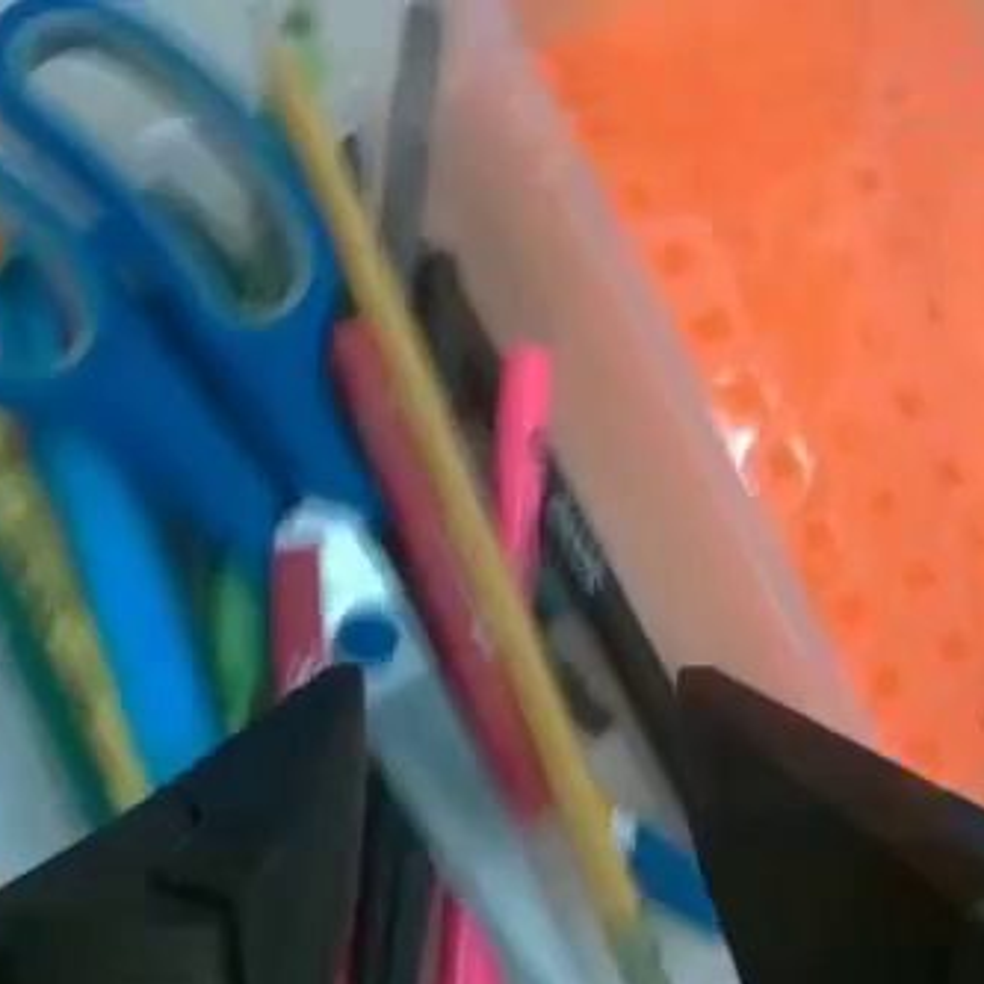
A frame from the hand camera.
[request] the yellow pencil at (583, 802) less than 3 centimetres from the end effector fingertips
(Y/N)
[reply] N
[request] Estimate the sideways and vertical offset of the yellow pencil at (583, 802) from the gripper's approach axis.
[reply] right by 1.4 centimetres; down by 3.7 centimetres
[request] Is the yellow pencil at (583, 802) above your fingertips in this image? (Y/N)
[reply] N
